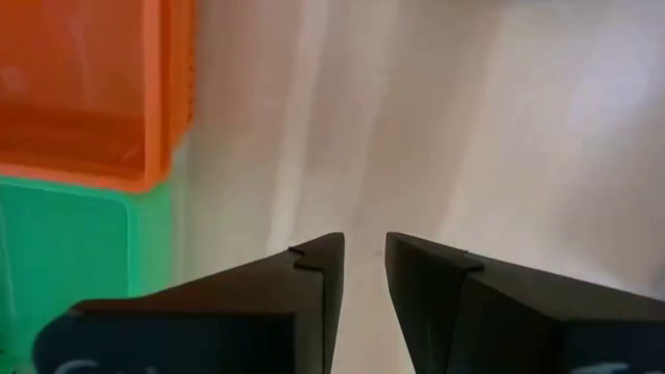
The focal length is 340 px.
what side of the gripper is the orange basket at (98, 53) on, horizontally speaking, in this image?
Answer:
Left.
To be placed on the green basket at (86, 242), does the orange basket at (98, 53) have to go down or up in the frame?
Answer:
Down.
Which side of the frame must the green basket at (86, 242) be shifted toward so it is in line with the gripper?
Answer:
Right.
